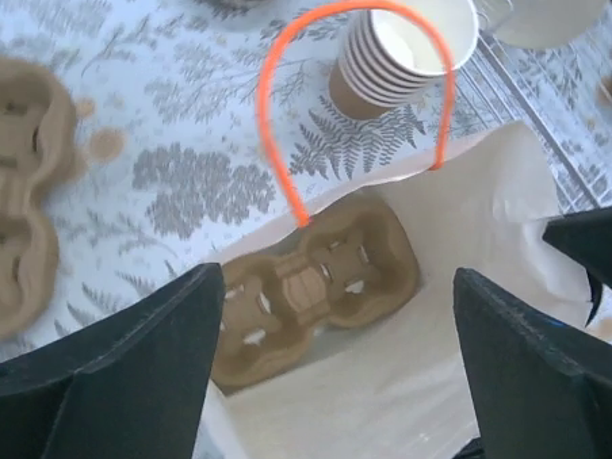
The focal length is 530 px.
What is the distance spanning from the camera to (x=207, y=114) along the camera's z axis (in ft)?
1.693

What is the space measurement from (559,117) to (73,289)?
0.546m

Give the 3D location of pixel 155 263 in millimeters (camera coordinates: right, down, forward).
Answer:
(-136, 30, 492)

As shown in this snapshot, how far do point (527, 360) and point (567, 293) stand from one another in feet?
0.735

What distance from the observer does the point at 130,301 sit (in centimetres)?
48.5

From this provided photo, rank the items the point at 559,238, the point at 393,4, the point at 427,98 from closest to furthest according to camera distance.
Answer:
the point at 559,238 < the point at 393,4 < the point at 427,98

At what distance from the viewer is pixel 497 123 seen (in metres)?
0.582

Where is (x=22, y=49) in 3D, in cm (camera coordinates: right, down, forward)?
(-25.5, -16.3, 48.8)

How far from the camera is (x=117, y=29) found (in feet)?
1.665

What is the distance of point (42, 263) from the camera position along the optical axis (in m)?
0.409

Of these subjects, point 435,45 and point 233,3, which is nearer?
point 435,45

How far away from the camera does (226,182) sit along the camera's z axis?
1.683ft

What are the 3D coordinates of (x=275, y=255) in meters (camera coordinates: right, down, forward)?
(-0.027, 0.023, 0.483)

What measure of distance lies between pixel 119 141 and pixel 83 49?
0.093 meters

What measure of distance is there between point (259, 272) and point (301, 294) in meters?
0.044

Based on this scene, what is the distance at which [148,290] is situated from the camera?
19.26 inches

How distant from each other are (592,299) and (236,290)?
309mm

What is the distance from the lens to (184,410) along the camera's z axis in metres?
0.117

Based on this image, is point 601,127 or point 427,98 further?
point 601,127

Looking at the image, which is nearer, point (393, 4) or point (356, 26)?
point (393, 4)

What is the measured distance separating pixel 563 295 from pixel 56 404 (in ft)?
0.915

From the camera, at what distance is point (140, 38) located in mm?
511

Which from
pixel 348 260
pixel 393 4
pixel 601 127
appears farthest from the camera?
pixel 601 127
